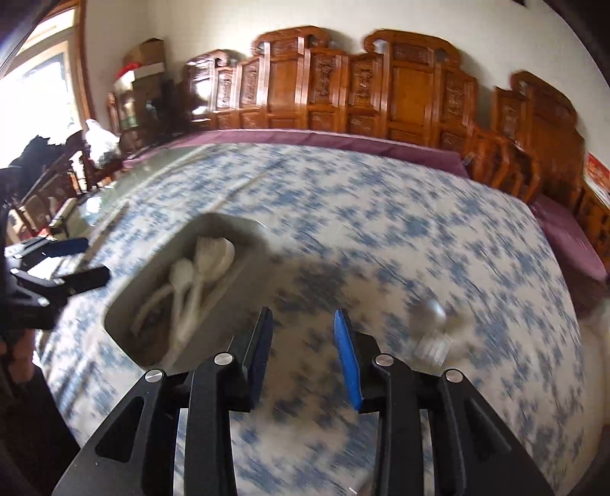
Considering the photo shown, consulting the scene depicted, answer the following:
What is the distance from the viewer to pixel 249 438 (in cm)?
15.4

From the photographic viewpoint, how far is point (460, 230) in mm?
337

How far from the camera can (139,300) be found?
0.233 metres

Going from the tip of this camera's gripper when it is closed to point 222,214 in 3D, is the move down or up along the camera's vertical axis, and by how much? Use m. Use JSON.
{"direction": "up", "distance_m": 0.094}

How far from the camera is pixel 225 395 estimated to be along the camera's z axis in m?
0.063

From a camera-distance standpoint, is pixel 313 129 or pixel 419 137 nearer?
pixel 419 137

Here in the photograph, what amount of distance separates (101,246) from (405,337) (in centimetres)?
56.0

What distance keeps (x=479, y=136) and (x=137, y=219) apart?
3.957ft

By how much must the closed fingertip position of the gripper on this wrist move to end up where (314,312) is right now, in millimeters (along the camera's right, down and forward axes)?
(10, 22, 119)

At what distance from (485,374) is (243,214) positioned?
0.418m

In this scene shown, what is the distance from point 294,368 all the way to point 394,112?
1.211 metres

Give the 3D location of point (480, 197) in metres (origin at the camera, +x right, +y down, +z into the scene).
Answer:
(0.412, -0.141, 0.421)

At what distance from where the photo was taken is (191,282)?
0.851 ft

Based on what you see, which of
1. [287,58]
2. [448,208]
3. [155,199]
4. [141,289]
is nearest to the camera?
[141,289]

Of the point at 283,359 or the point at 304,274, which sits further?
the point at 304,274

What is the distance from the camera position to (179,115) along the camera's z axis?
1.473 metres

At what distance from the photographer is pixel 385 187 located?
437mm

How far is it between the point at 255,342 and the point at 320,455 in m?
0.145

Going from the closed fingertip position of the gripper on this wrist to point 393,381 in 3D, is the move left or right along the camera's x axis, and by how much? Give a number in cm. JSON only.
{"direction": "right", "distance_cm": 2.8}

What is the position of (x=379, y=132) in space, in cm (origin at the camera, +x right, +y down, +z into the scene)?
(38.9, -64.4, 103.9)

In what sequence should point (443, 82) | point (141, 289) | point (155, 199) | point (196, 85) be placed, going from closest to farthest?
point (141, 289), point (155, 199), point (443, 82), point (196, 85)

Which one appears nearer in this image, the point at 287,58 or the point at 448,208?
the point at 448,208

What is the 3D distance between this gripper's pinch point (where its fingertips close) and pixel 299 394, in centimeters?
10.3

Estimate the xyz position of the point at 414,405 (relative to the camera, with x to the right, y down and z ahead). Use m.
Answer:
(0.033, 0.043, 0.054)

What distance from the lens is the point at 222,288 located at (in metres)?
0.211

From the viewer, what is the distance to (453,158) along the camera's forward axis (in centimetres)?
85.2

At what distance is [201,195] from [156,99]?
62.13 inches
